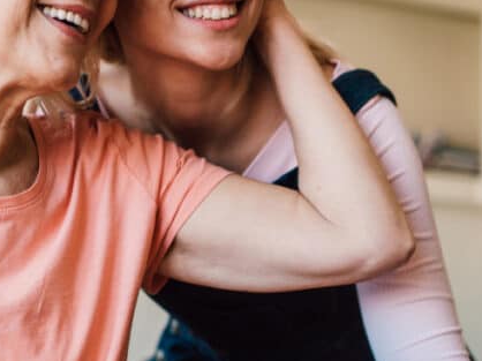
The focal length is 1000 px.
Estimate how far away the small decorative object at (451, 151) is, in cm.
535.5
